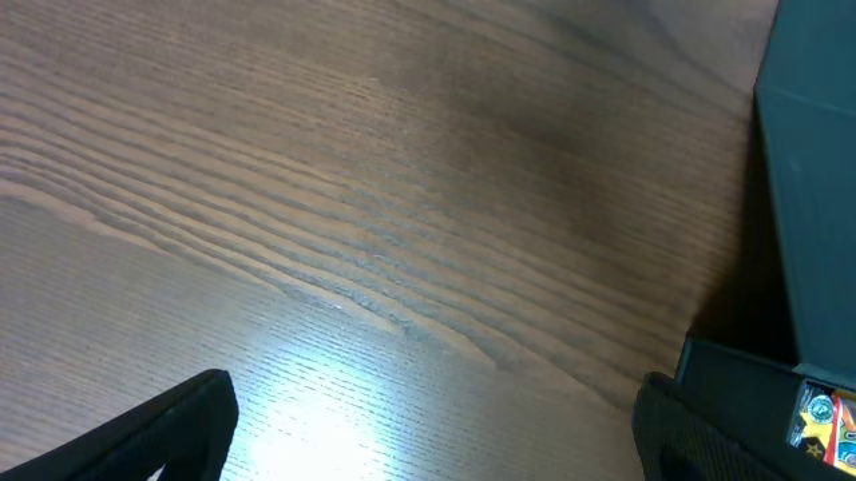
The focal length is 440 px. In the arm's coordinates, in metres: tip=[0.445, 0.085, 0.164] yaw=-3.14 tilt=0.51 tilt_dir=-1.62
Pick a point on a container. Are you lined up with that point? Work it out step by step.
Container: at (816, 202)
Going straight down, the gripper lands at: (420, 312)
Offset right in the image: about 0.216 m
Offset up in the image: about 0.066 m
Image right, in the arm's axes = (cos(yaw), sin(yaw)) = (cos(-3.14), sin(-3.14)) = (-1.000, -0.002)
Image up, in the arm's axes = (-sin(yaw), cos(yaw)) = (0.002, -1.000)
Move = offset right * image right + offset up * image up = 0.216 * (-1.000, -0.002) + 0.066 * (0.002, -1.000) = (-0.216, -0.066) m
Target = tip + move = (0.445, 0.085) + (-0.216, -0.066) = (0.229, 0.019) m
Distance to move = sqrt((-0.216)^2 + (-0.066)^2) = 0.226 m
Lined up (within 0.02 m)? 0.226 >= 0.02, so no
